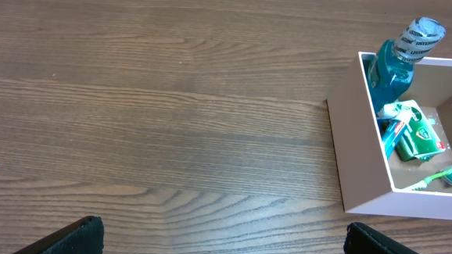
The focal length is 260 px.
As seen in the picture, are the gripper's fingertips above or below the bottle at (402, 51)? below
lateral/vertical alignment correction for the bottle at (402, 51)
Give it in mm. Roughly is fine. 186 to the right and 41 up
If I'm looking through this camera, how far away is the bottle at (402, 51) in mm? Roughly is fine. 261
